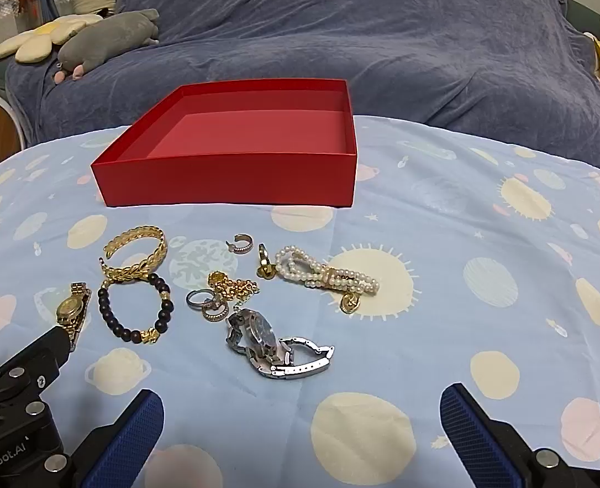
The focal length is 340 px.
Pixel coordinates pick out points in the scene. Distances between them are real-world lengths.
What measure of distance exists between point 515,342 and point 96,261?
32.2 cm

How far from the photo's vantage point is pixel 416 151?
35.8cm

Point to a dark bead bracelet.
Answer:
[136,309]

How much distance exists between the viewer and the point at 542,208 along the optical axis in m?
0.30

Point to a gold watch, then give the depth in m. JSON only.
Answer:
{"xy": [72, 312], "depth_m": 0.196}

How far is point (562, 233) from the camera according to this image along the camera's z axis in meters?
0.27

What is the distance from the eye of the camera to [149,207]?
0.30 m

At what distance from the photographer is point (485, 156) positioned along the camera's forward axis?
37.7 cm

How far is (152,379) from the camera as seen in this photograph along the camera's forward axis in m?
0.17

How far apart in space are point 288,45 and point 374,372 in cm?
96.4

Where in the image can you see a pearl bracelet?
[326, 276]

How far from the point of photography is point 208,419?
0.15 meters

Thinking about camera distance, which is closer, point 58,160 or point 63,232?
point 63,232

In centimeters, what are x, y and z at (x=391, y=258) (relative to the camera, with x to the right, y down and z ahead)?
(6.7, 1.0, 24.3)

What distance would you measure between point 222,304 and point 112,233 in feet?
0.46

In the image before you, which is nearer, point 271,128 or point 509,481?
point 509,481

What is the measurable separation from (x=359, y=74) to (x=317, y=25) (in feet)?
1.39

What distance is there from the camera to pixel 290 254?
24.6cm

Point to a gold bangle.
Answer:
[136,257]

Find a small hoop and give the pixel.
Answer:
(242, 244)

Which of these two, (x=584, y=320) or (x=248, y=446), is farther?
(x=584, y=320)

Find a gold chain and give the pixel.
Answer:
(221, 295)

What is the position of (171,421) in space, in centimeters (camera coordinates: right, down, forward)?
(-6.9, 9.2, 15.3)
